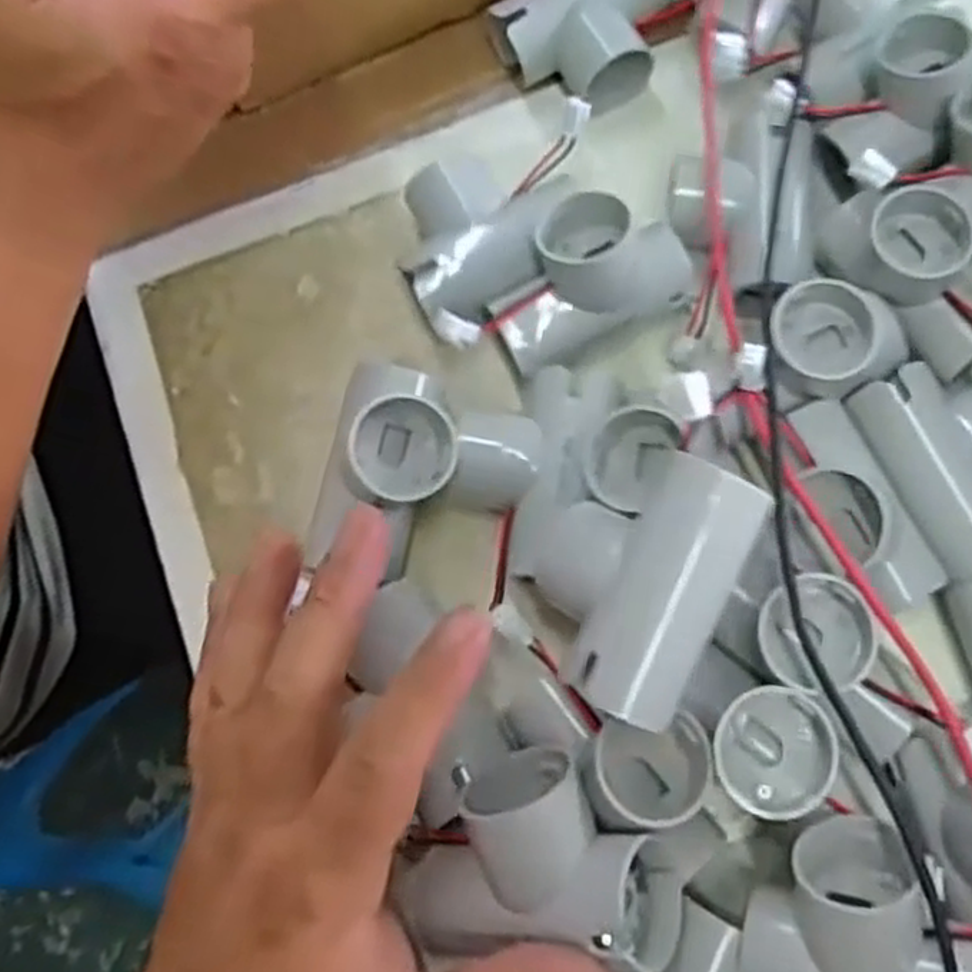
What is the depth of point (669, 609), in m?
0.28
